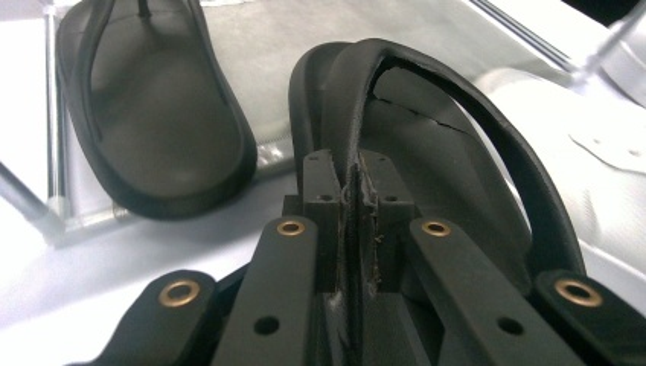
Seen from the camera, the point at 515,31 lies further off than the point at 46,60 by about 119 mm.
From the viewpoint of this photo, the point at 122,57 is 239 mm away.
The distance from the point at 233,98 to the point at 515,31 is 356 mm.
